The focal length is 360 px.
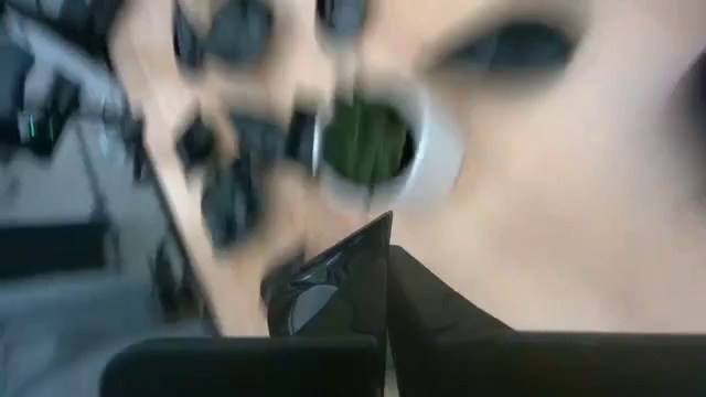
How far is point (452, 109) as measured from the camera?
0.833 feet

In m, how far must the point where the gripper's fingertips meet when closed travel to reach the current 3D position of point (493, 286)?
0.158

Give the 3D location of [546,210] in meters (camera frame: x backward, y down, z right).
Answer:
(-0.221, 0.005, 0.121)

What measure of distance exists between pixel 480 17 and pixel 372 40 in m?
0.085

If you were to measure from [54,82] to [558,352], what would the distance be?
31.50 inches

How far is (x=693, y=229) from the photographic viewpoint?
18.4cm

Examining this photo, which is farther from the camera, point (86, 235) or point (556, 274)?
point (86, 235)

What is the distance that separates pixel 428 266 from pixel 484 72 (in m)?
0.138

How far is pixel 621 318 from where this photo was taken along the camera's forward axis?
0.200m

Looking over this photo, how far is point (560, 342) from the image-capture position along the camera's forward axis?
36mm

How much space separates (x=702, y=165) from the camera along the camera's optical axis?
18.3 cm

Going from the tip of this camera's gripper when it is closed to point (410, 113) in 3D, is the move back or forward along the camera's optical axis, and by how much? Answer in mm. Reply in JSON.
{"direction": "forward", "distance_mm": 83}

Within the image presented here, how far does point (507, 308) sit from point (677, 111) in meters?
0.144

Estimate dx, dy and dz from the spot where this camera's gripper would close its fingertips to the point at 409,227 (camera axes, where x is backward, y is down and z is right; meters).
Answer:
(-0.161, 0.001, 0.033)

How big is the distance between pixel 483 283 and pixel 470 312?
19.0cm

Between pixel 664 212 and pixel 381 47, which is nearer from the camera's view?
pixel 664 212

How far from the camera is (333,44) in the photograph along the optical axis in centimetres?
31.1

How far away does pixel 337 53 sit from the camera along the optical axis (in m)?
0.310

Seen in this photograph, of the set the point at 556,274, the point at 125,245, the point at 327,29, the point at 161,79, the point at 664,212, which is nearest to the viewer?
the point at 664,212

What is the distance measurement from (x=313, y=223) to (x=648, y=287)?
0.770 feet

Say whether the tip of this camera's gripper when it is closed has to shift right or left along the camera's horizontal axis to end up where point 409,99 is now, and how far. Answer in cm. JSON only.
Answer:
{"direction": "right", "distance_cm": 2.1}

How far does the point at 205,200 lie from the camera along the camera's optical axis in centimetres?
37.0

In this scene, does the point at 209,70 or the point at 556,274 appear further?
the point at 209,70

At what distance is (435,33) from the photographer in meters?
0.262

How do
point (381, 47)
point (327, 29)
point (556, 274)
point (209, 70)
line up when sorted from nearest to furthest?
1. point (556, 274)
2. point (381, 47)
3. point (327, 29)
4. point (209, 70)

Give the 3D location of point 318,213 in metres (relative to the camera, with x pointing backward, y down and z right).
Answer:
(-0.318, 0.011, -0.029)

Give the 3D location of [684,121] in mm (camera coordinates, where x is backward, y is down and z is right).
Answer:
(-186, -42, 175)
